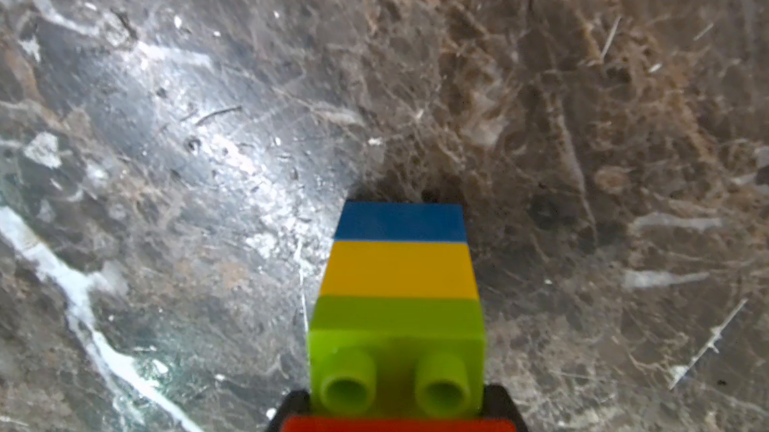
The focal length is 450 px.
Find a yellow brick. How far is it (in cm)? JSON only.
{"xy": [427, 270], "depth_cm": 9.6}
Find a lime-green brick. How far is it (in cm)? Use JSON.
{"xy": [395, 351], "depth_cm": 8.1}
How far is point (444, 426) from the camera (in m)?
0.066
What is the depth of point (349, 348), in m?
0.081
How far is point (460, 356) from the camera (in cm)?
8.2
